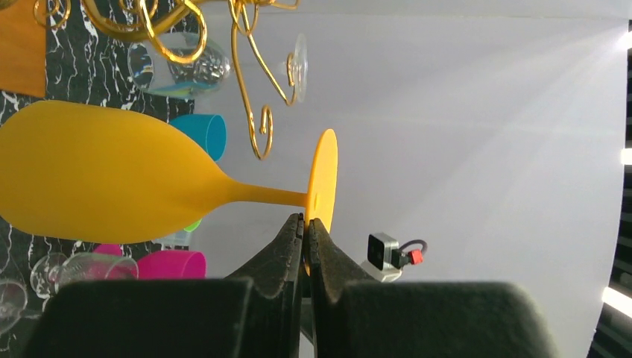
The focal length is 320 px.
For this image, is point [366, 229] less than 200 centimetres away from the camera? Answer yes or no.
yes

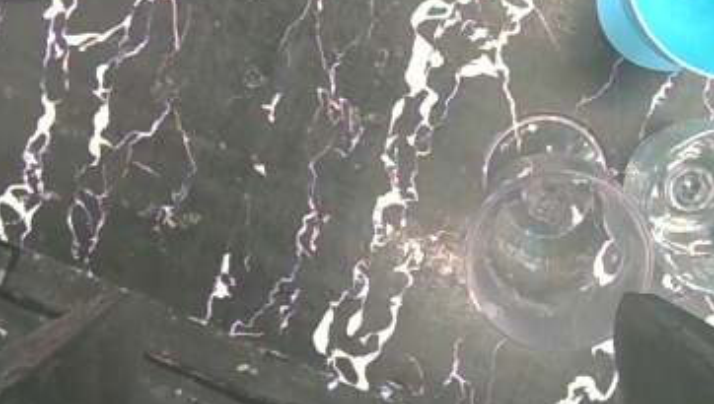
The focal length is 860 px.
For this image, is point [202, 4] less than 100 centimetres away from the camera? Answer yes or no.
yes

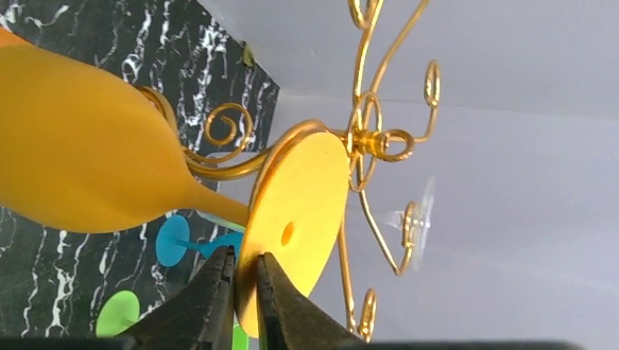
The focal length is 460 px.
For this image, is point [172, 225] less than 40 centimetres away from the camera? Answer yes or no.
no

